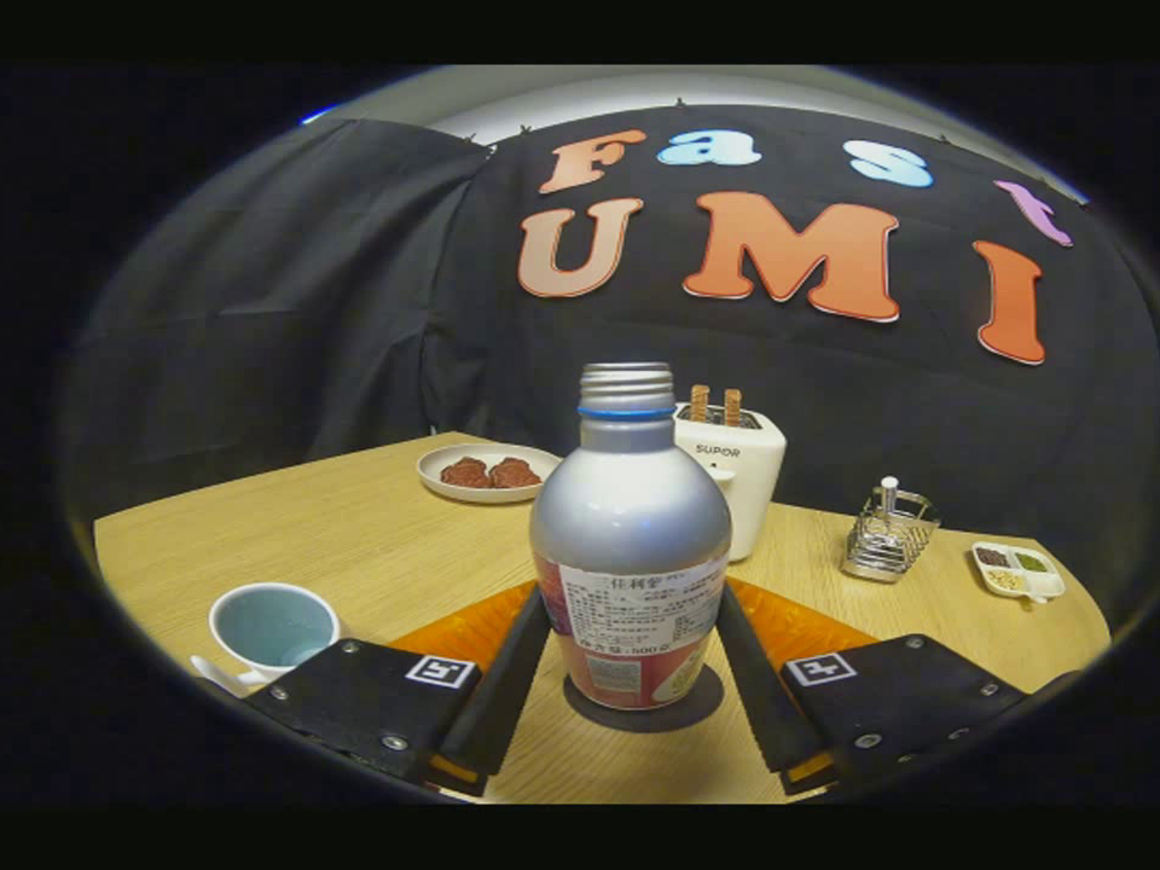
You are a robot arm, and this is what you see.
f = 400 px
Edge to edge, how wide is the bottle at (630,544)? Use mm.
61 millimetres
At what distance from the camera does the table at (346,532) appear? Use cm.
33.3 centimetres
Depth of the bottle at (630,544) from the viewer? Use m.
0.103 metres
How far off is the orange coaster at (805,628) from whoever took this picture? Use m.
0.102 metres
